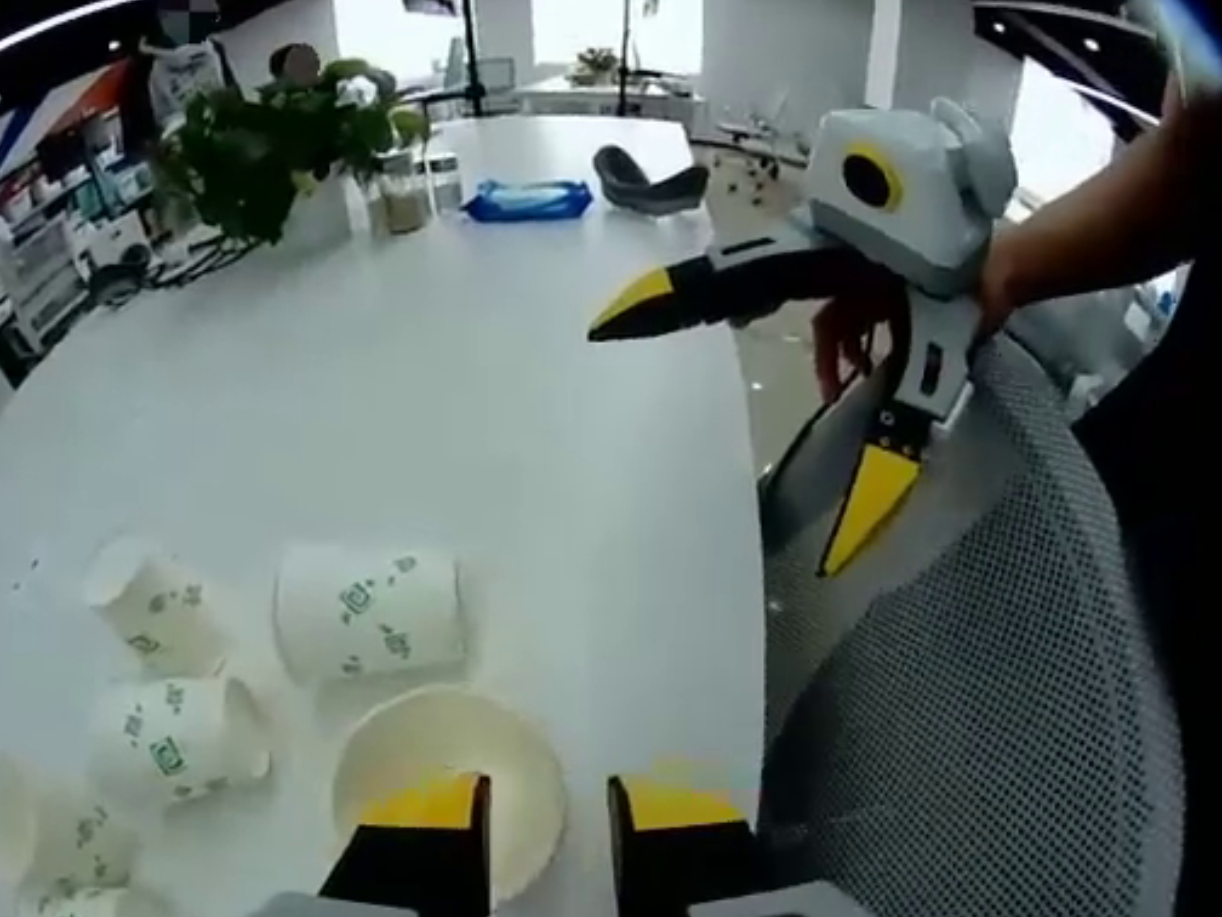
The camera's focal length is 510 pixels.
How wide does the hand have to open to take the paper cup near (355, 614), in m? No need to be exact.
0.06 meters
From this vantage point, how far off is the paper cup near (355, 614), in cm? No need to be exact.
21 centimeters
